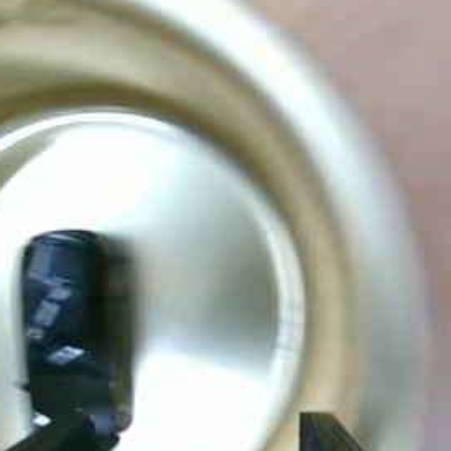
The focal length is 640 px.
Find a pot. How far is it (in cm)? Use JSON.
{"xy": [349, 191], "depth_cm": 12.9}
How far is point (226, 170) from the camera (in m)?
0.190
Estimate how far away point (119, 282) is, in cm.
19.5
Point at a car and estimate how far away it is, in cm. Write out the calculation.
Pixel: (73, 321)
Opposite edges: (25, 342), (134, 342)
Apparent span = 134 - 25 = 109 px
Actual span ≈ 3.2 cm
Distance = focal length * actual span / apparent span = 640 * 3.2 / 109 = 18.8 cm
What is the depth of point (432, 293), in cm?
19.7
